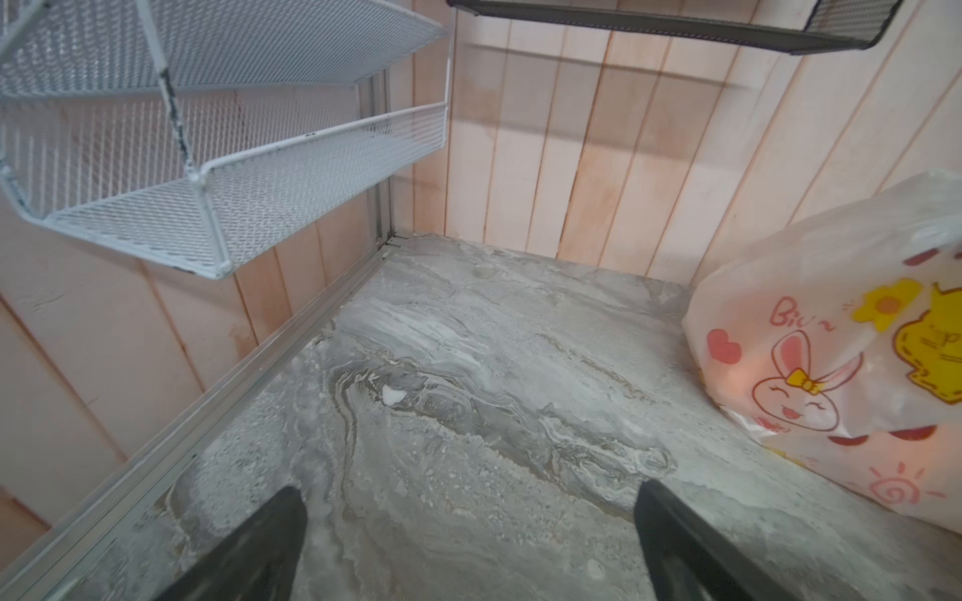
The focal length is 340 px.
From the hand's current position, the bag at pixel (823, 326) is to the right.
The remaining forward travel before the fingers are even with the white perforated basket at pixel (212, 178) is 80 mm.
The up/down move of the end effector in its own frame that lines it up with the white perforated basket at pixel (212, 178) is 70 mm up.
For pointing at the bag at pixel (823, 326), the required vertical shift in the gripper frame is down.
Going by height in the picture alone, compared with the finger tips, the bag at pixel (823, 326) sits higher.
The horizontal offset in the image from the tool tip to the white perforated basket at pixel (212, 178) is 104 mm to the left.
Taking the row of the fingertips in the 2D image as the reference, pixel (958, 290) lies above it.
